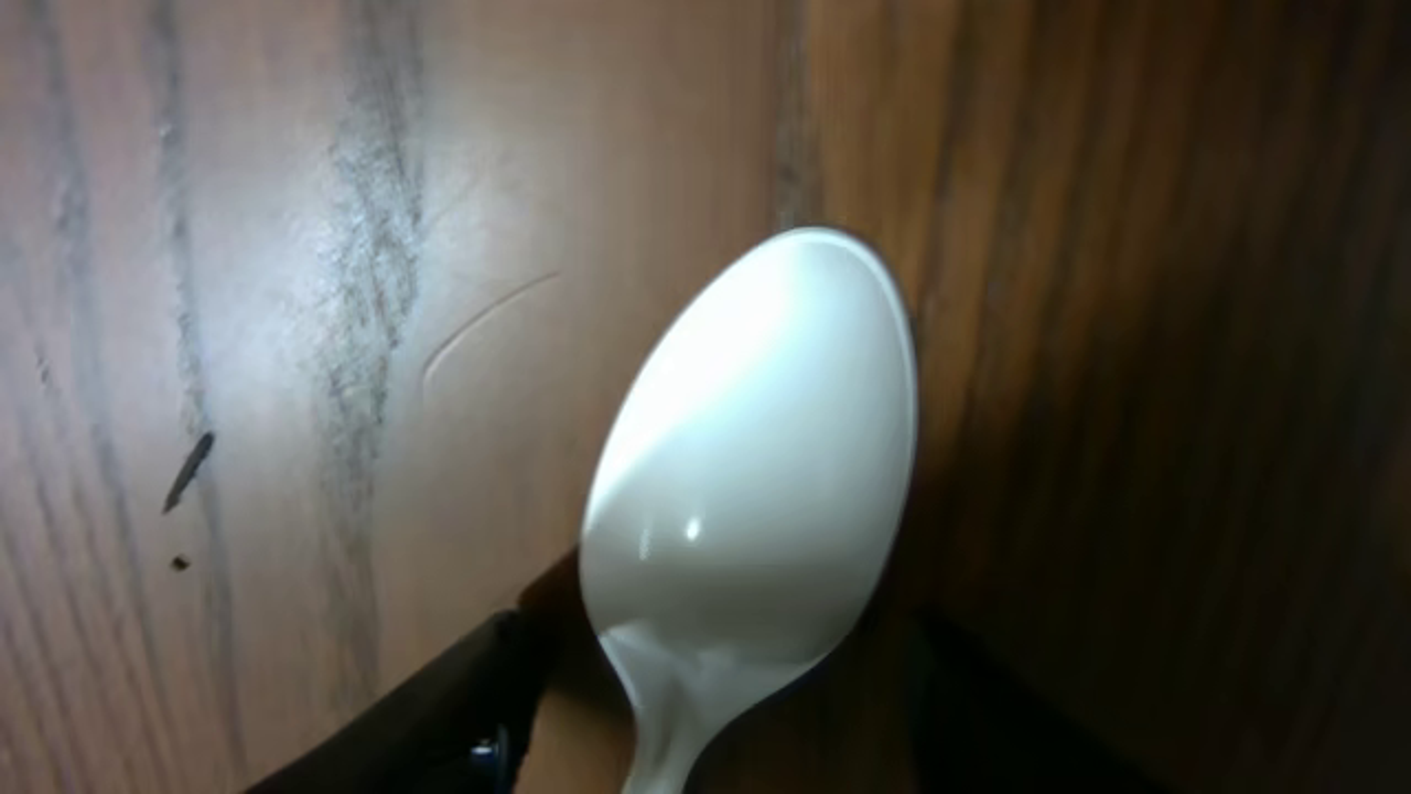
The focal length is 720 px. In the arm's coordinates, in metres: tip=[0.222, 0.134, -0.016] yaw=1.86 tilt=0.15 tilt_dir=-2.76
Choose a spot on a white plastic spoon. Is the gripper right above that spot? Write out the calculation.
White plastic spoon: at (752, 477)
Going straight down, the gripper lands at: (703, 651)
Error right in the picture ~ 0.006 m
Error up in the picture ~ 0.026 m
Picture right, in the arm's axes = (cos(yaw), sin(yaw)) = (cos(1.86), sin(1.86)) = (-0.285, 0.958)
Picture up, in the arm's axes = (-sin(yaw), cos(yaw)) = (-0.958, -0.285)
Move = error right * picture right + error up * picture up = 0.006 * (-0.285, 0.958) + 0.026 * (-0.958, -0.285) = (-0.027, -0.002) m
New position = tip + move = (0.222, 0.134) + (-0.027, -0.002) = (0.195, 0.132) m
Distance to move = sqrt((-0.027)**2 + (-0.002)**2) = 0.027 m
Lined up (within 0.02 m)? 0.027 >= 0.02, so no
